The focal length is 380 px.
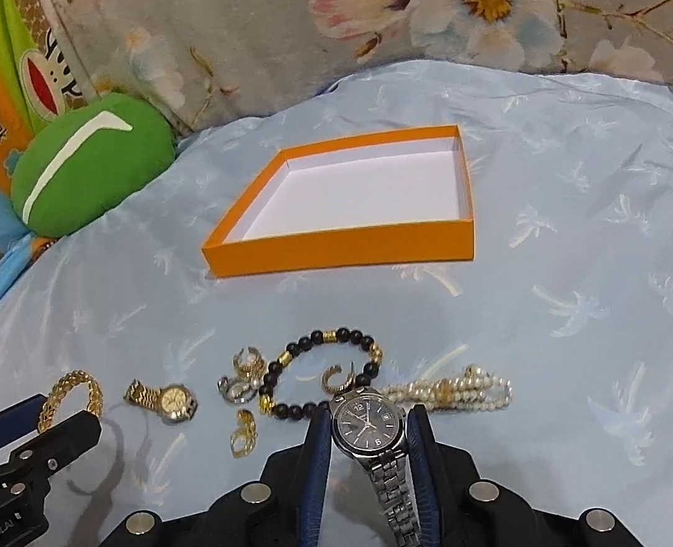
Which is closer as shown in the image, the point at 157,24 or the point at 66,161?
the point at 157,24

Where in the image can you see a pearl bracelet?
(462, 389)

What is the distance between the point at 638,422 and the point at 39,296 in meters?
0.633

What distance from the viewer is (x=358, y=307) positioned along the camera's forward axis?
242 mm

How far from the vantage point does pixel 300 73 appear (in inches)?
23.26

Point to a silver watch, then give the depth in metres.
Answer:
(368, 420), 0.114 metres

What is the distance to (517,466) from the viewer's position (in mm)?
136

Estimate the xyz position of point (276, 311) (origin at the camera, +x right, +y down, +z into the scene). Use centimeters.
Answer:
(-4.1, 2.5, 25.9)

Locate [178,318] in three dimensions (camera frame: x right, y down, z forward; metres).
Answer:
(-0.125, 0.032, 0.284)

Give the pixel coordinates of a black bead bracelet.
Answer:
[319, 371]

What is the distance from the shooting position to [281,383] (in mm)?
209

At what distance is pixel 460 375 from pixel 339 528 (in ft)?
0.312

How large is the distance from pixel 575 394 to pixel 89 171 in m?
0.763

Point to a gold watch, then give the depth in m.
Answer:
(167, 400), 0.206 m

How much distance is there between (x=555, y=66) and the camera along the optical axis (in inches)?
18.02

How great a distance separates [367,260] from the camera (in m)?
0.270

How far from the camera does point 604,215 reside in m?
0.250

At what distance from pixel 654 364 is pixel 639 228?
13.3cm

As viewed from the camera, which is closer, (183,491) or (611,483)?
(611,483)

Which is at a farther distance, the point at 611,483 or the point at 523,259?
the point at 523,259

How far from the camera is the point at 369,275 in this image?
26.5 cm
